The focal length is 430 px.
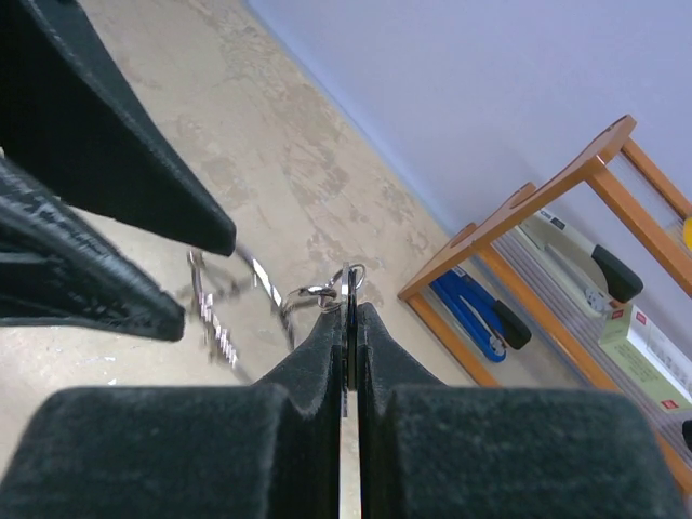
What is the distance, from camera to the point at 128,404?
0.110ft

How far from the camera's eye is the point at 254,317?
464mm

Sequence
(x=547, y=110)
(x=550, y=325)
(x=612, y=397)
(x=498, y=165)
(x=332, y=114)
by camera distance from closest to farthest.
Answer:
(x=612, y=397)
(x=550, y=325)
(x=547, y=110)
(x=498, y=165)
(x=332, y=114)

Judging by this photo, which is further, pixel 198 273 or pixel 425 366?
pixel 425 366

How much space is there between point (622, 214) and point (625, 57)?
226 mm

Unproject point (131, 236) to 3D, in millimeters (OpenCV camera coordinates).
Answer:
(-233, -30, 442)

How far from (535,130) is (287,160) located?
32.7 centimetres

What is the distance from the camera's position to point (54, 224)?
3.56 inches

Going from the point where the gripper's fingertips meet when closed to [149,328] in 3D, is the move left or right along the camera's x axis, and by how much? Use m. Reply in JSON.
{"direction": "left", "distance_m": 0.052}

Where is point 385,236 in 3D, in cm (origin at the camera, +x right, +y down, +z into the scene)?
(4.6, -4.1, 60.2)

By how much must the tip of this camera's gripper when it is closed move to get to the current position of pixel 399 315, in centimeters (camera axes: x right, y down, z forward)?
(6.1, 4.9, 40.3)

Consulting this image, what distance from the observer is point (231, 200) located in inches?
20.23

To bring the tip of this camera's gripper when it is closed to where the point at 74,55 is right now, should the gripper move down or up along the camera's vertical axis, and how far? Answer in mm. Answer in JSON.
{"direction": "up", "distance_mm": 69}

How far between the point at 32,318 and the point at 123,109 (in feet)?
0.197

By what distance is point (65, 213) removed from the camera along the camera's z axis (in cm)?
9.3

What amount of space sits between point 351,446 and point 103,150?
0.364 feet

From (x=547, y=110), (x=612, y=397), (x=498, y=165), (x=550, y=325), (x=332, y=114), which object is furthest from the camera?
(x=332, y=114)

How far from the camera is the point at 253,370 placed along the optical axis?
439 mm

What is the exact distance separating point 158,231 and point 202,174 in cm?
40.3

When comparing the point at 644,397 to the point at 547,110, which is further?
the point at 547,110

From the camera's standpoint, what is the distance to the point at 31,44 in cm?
10.3

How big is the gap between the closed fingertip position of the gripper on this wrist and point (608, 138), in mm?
315

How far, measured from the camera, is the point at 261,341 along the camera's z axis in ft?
1.496

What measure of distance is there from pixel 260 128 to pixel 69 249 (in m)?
0.529

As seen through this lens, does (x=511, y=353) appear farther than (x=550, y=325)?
Yes

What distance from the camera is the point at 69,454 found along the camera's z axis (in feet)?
0.102

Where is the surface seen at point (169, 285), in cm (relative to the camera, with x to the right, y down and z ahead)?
(-19.1, 2.2, 43.8)
